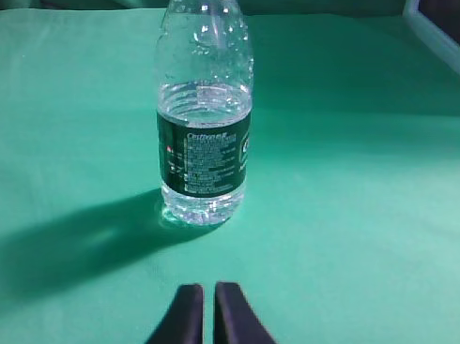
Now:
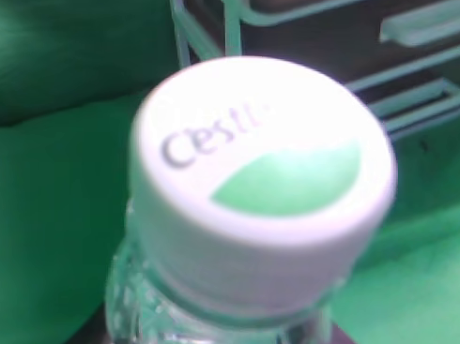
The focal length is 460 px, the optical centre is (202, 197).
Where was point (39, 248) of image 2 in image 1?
[264, 74]
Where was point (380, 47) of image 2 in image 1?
out of view
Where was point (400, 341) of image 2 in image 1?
out of view
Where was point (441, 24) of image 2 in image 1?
out of view
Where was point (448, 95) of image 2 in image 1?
out of view
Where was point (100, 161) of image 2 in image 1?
[322, 41]
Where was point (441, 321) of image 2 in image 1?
out of view
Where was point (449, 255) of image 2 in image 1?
out of view
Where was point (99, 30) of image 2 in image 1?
out of view
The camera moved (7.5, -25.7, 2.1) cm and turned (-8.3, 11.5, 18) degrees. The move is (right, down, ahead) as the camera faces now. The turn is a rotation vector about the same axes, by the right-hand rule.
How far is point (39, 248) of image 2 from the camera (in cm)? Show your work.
Match in image 1: (264, 74)
Lens distortion: small
With the camera's turn undone = (264, 74) rotated by (8.3, -11.5, -18) degrees = (119, 0)
Disparity in y = 0 - 248 = -248 px
Pixels from centre = 0 - 197 = -197 px
Depth = (focal length * move down - pixels from centre * move ahead) / disparity = (460 * (-25.7) - (-197) * 2.1) / (-248) = (-11822 - (-413.7)) / (-248) = -11408.3 / (-248) = 46.0 cm
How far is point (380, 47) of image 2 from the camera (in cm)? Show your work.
Match in image 1: out of view, so can't triangulate
Depth: about 42.5 cm
